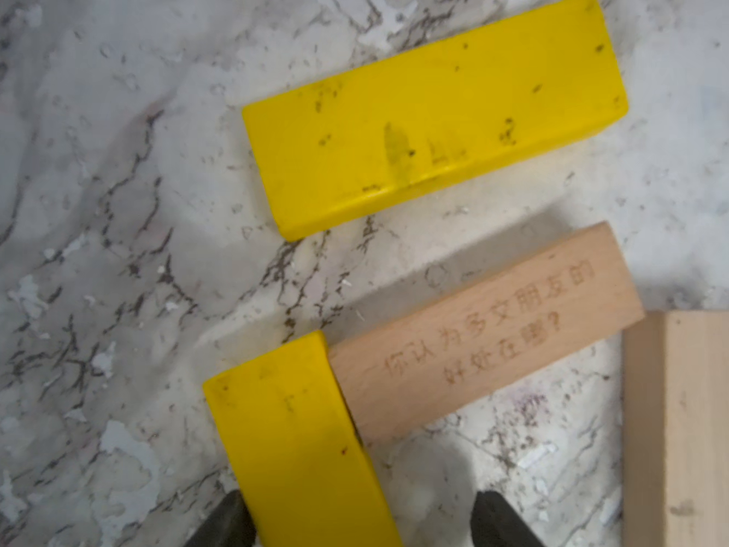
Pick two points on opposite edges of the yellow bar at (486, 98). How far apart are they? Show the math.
Physical span ≈ 8.9 cm
Endpoints: (261, 176), (613, 55)
Apparent span = √((613 - 261)² + (176 - 55)²) = 372 px
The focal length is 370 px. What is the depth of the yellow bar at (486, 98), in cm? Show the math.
Distance = focal length · physical span / apparent span = 370 · 8.9 / 372 = 8.9 cm
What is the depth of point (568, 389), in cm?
10.5
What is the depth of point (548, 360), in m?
0.088
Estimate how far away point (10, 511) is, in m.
0.101
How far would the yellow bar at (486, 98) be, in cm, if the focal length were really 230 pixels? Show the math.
Distance = focal length · physical span / apparent span = 230 · 8.9 / 372 = 5.5 cm
